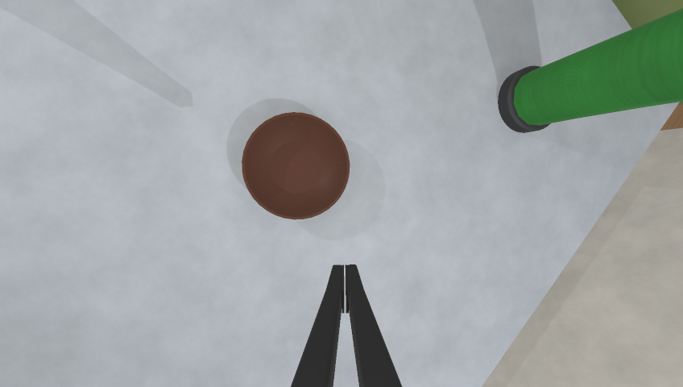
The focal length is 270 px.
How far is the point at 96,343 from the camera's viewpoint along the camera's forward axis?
11.72 inches

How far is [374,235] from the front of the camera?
14.10 inches

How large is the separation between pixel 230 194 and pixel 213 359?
0.667 feet

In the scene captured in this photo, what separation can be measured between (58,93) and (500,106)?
53.0 centimetres

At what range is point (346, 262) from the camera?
0.352 meters

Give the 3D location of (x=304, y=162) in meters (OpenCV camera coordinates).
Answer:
(-0.046, -0.038, 0.328)

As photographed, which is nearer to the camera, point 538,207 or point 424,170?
point 424,170

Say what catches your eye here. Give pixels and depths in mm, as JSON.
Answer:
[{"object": "bowl", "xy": [295, 165], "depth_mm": 326}]

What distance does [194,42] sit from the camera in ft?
0.977

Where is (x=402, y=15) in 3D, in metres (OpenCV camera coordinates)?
(0.079, -0.230, 0.345)

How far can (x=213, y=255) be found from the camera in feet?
1.041

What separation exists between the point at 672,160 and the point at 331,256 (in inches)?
25.49

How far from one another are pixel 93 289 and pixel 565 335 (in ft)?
2.204

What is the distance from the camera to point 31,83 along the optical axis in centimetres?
27.0

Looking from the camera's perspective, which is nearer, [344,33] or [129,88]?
[129,88]

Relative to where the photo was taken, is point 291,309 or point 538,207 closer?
point 291,309

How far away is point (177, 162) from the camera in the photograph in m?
0.302

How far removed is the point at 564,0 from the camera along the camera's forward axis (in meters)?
0.395
